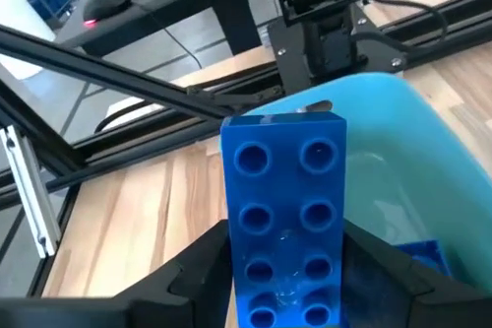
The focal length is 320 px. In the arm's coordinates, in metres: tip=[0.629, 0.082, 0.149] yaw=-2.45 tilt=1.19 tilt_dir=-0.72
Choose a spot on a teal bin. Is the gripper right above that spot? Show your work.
Teal bin: at (444, 148)
Spot straight below the gripper: (282, 233)
Offset right in the image ≈ 0.085 m
Offset up in the image ≈ 0.080 m
Image right, in the arm's axes = (cos(yaw), sin(yaw)) = (cos(-2.45), sin(-2.45)) = (-0.770, -0.638)
Image up, in the arm's axes = (-sin(yaw), cos(yaw)) = (0.638, -0.770)
Move = offset right × image right + offset up × image up = 0.085 × (-0.770, -0.638) + 0.080 × (0.638, -0.770) = (-0.014, -0.116) m
New position = tip + move = (0.629, 0.082) + (-0.014, -0.116) = (0.615, -0.034) m
Length of the move = √((-0.014)² + (-0.116)²) = 0.117 m
Lined up (within 0.02 m)? 0.117 ≥ 0.02, so no
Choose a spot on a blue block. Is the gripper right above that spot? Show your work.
Blue block: at (283, 233)
Spot straight below the gripper: (282, 233)
Offset right in the image ≈ 0.005 m
Offset up in the image ≈ -0.012 m
Image right, in the arm's axes = (cos(yaw), sin(yaw)) = (cos(-2.45), sin(-2.45)) = (-0.770, -0.638)
Image up, in the arm's axes = (-sin(yaw), cos(yaw)) = (0.638, -0.770)
Move = offset right × image right + offset up × image up = 0.005 × (-0.770, -0.638) + (-0.012) × (0.638, -0.770) = (-0.012, 0.006) m
New position = tip + move = (0.629, 0.082) + (-0.012, 0.006) = (0.617, 0.088) m
Length of the move = √((-0.012)² + 0.006²) = 0.013 m
Lined up (within 0.02 m)? 0.013 < 0.02, so yes
